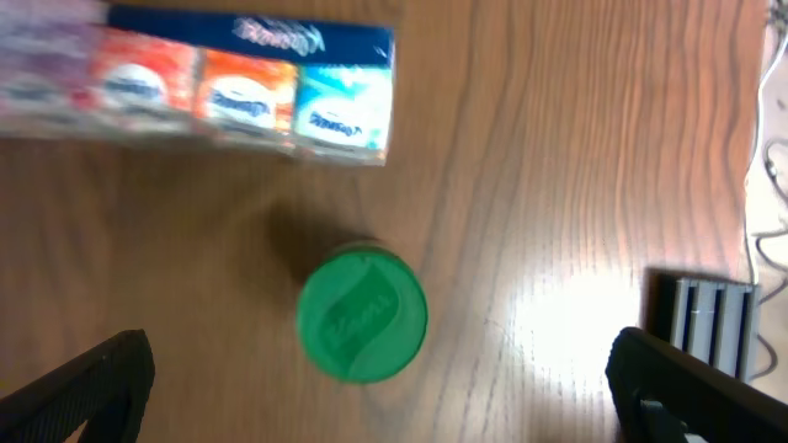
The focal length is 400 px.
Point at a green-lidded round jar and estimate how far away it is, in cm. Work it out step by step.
Location: (362, 302)
Edge pixels: (314, 363), (409, 269)
Size in pixels = sqrt((409 - 314)**2 + (363 - 269)**2) = 134 px
Actual size ~ 6.5 cm
Depth = focal length * actual size / size in pixels = 400 * 6.5 / 134 = 19.4 cm
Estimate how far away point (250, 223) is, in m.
0.275
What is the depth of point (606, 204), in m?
0.290
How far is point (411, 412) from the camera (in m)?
0.283
